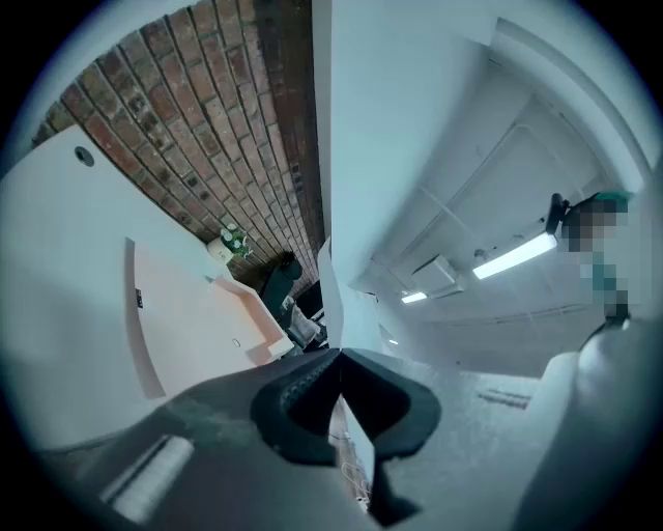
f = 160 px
* **depth of the spot at pixel (257, 325) (cm):** 56.2
* **depth of the spot at pixel (452, 185) (cm):** 153.2
* **3D distance between the spot at pixel (282, 224) and the spot at pixel (458, 234) (cm):** 235.7
